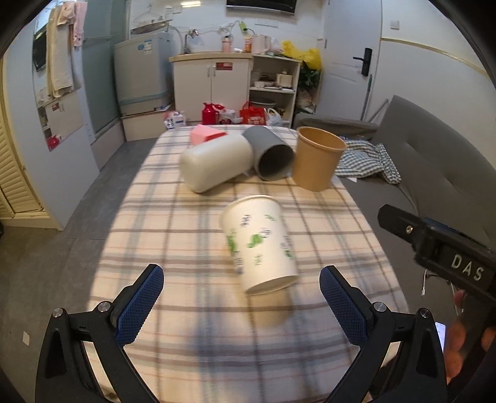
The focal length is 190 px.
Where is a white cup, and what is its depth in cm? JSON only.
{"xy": [252, 223], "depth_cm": 17.1}
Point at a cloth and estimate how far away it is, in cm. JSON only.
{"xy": [210, 343], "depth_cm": 14.3}
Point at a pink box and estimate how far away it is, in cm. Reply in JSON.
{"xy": [202, 133], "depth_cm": 32.4}
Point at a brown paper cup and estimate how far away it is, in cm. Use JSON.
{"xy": [319, 151], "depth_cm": 25.6}
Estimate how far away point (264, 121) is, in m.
1.64
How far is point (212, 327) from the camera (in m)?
0.15
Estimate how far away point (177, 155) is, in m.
0.37
